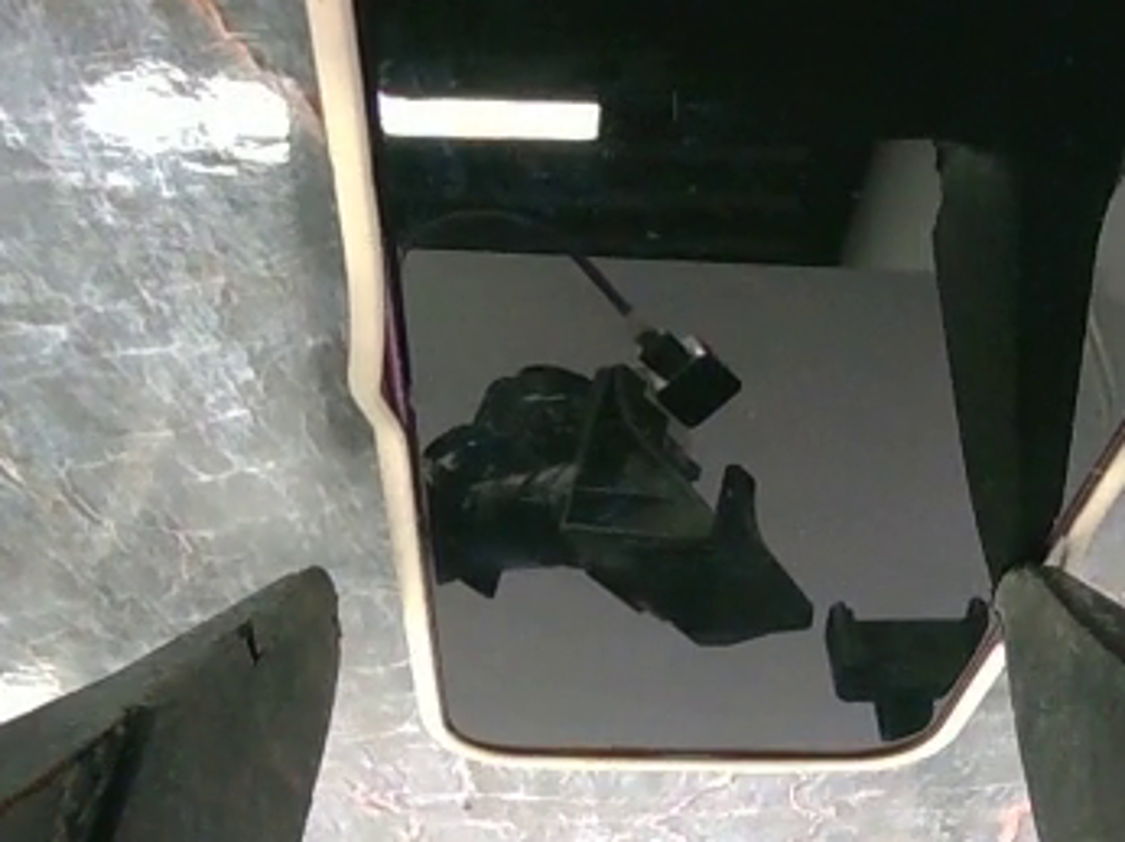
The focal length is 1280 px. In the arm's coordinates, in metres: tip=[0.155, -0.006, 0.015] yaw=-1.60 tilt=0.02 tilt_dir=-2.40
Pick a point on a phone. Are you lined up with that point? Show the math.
Phone: at (847, 56)
Where the gripper would land: (667, 587)
Offset right in the picture: about 0.015 m
Offset up in the picture: about 0.073 m
Picture right, in the arm's axes = (cos(yaw), sin(yaw)) = (cos(-1.60), sin(-1.60)) = (-0.029, -1.000)
Picture up, in the arm's axes = (-sin(yaw), cos(yaw)) = (1.000, -0.029)
Move = offset right * picture right + offset up * picture up = 0.015 * (-0.029, -1.000) + 0.073 * (1.000, -0.029) = (0.073, -0.017) m
Target = tip + move = (0.155, -0.006) + (0.073, -0.017) = (0.228, -0.023) m
Distance to move = sqrt(0.073^2 + (-0.017)^2) = 0.075 m
Lined up (within 0.02 m)? 0.075 >= 0.02, so no
